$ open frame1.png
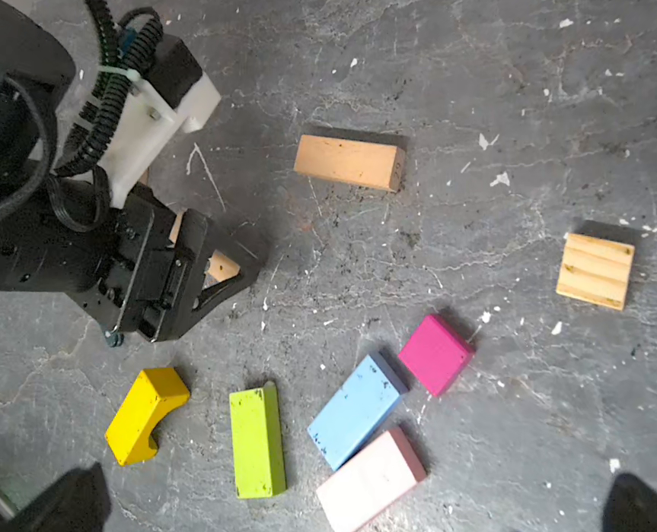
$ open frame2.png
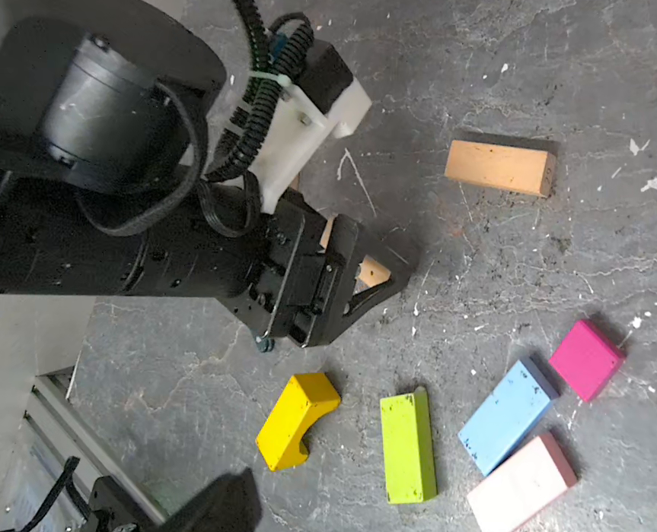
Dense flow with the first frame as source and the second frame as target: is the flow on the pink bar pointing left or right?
right

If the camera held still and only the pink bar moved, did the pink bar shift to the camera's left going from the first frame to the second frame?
no

